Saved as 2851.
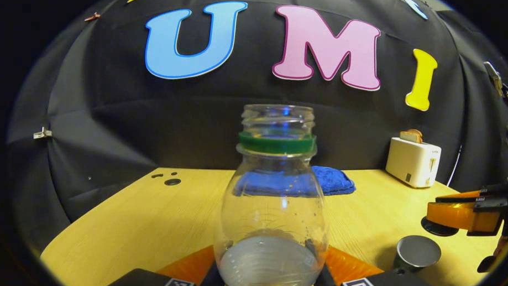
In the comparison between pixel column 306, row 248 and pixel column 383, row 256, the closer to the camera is pixel column 306, row 248.
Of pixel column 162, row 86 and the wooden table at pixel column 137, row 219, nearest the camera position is the wooden table at pixel column 137, row 219.
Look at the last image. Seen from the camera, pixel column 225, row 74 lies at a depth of 17.0 inches.
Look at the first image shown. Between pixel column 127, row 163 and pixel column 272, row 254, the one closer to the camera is pixel column 272, row 254.
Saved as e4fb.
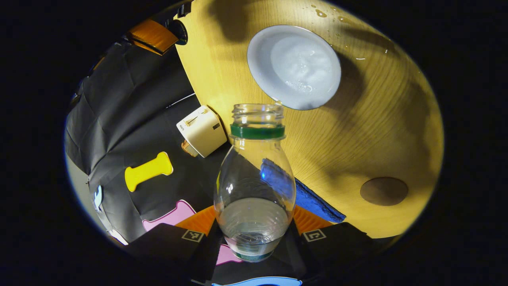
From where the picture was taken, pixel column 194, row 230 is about 2.6 inches away.
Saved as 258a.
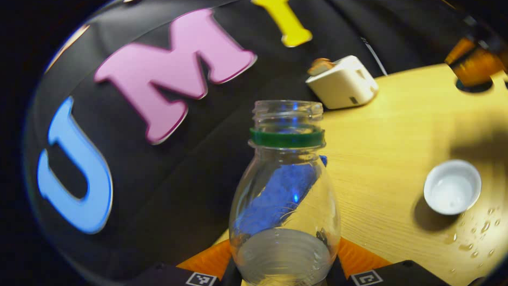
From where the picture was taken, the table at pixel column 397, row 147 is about 9.2 inches away.
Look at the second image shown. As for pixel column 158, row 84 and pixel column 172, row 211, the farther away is pixel column 158, row 84.
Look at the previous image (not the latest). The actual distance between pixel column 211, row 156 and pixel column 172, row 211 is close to 12.1 inches.
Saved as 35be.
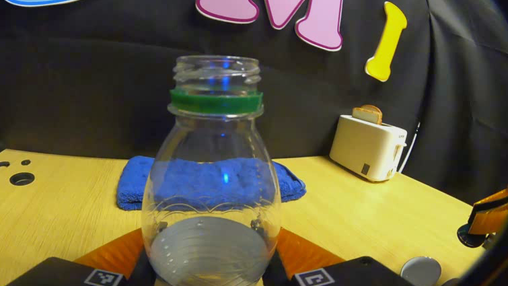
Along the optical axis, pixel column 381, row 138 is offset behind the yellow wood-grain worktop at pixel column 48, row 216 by 10.8 inches.
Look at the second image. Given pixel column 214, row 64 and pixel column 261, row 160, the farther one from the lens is pixel column 214, row 64.
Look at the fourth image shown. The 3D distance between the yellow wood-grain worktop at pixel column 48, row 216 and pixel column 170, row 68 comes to 12.6 inches.
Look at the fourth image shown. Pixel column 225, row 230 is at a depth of 3.2 inches.
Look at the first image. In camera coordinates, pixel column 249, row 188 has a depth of 3.1 inches.
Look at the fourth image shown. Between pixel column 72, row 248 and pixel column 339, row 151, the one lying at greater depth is pixel column 339, row 151.
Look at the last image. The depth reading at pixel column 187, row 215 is 3.0 inches.
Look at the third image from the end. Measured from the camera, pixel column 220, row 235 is 2.8 inches away.
